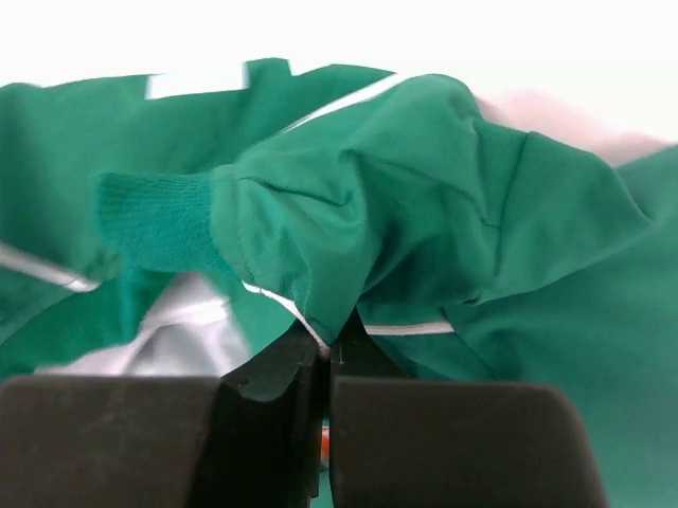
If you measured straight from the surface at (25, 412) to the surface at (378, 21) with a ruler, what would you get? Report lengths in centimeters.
approximately 17.6 centimeters

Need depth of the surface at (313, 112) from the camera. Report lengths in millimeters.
approximately 159 millimeters

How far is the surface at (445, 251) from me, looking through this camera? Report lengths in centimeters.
approximately 13.7 centimeters

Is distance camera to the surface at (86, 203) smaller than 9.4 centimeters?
no

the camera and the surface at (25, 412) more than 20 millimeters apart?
yes

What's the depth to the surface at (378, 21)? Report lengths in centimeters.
approximately 16.7 centimeters

